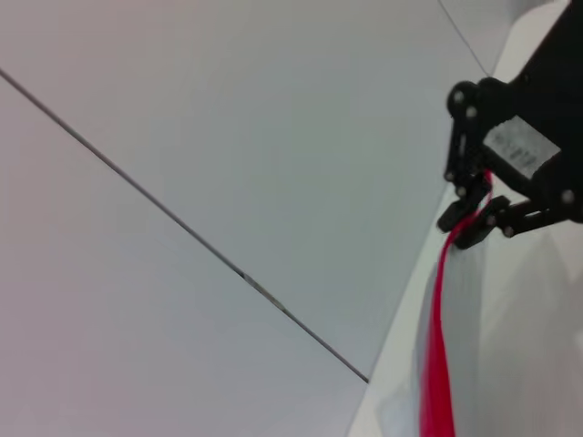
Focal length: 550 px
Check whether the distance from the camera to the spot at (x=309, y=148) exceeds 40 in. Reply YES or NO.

NO

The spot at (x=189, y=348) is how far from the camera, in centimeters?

Approximately 40.0 cm

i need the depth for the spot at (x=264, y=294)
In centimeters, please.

Approximately 44.5 cm

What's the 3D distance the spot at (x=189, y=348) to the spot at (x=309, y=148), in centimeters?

Approximately 19.6 cm

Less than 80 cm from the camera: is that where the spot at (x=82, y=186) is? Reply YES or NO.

YES

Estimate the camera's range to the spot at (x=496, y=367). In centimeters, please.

Approximately 43.0 cm

